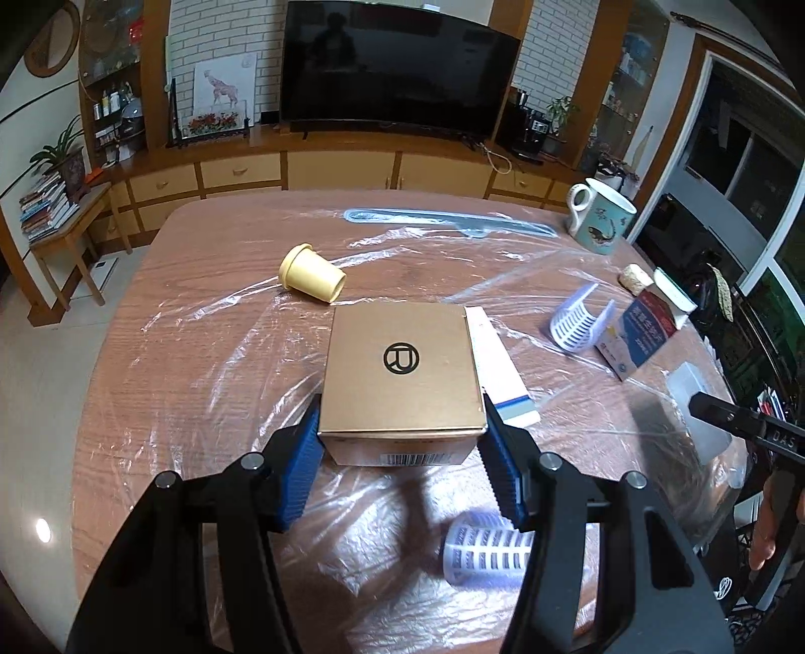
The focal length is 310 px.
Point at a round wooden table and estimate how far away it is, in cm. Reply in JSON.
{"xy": [200, 352], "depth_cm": 17.7}
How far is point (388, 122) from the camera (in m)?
1.43
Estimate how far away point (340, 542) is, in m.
0.12
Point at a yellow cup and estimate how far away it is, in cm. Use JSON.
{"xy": [312, 273], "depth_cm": 20.7}
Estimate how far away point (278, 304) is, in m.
0.21
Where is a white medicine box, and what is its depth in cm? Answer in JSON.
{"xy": [496, 366], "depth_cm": 19.0}
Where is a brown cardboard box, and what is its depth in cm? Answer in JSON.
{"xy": [399, 372], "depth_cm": 10.5}
